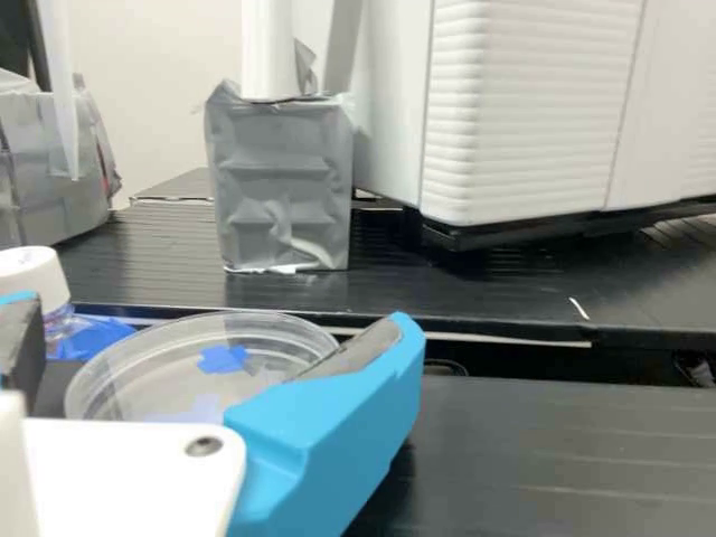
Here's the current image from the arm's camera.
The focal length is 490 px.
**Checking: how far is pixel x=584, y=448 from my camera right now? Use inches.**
6.3 in.

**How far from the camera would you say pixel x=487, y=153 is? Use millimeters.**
290 mm.

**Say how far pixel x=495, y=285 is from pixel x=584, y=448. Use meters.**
0.163 m.

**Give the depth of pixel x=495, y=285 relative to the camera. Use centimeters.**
31.5 cm.

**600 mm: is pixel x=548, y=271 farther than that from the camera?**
No.

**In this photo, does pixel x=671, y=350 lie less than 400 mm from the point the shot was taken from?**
Yes.

